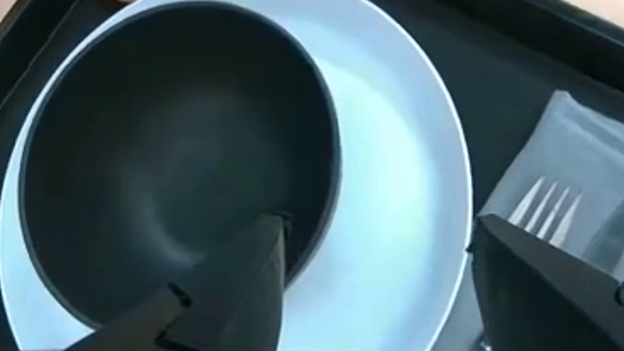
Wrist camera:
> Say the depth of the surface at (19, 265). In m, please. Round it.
~0.31 meters
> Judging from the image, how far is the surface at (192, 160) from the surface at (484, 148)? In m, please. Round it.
~0.15 meters
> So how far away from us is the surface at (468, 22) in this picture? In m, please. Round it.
~0.30 meters
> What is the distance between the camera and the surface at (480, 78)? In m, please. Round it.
~0.29 meters
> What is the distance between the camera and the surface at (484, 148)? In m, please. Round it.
~0.28 meters
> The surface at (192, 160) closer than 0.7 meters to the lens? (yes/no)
yes
